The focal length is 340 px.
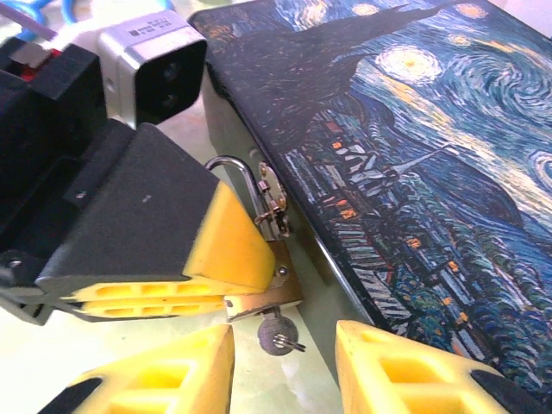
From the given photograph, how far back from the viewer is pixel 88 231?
0.301 ft

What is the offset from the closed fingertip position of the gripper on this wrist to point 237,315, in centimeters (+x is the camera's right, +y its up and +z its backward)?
(-1.6, -0.2, -2.8)

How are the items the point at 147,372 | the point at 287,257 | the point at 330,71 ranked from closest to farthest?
the point at 147,372 → the point at 287,257 → the point at 330,71

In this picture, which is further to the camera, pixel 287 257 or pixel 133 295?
pixel 287 257

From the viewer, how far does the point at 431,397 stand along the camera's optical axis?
5.8cm

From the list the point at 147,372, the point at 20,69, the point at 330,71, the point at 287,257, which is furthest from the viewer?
the point at 330,71

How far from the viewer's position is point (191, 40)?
145 millimetres

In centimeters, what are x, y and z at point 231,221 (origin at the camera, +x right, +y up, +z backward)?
(-1.6, -0.5, -11.2)

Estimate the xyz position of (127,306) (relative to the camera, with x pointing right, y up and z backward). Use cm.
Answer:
(-5.4, -3.5, -11.9)

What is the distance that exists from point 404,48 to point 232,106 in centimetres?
9.6

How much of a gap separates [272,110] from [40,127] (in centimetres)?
8.3

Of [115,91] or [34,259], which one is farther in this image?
[115,91]

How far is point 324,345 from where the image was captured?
15.6 cm

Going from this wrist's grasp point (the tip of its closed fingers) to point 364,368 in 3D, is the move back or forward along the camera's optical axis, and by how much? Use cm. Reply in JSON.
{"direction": "back", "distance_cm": 2.7}

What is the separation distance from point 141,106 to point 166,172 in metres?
0.057

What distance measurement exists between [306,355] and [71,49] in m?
0.161

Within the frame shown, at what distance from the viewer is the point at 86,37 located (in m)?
0.130

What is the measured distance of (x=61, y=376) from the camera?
0.160 m

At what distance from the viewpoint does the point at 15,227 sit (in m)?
0.093

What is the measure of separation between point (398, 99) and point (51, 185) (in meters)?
0.139

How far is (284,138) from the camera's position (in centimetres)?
13.5

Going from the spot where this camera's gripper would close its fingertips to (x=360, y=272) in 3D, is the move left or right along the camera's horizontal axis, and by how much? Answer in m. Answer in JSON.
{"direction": "right", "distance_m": 0.025}

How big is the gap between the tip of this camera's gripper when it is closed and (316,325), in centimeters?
6.7

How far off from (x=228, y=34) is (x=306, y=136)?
82 mm

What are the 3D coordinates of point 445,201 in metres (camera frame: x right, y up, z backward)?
(0.060, 0.002, -0.120)

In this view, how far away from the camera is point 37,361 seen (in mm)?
163

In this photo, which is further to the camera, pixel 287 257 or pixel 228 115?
pixel 228 115
